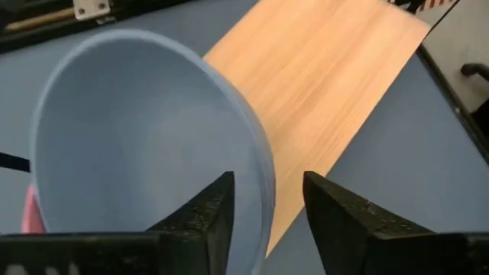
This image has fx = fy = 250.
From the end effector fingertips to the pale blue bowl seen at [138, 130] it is 115 millimetres.
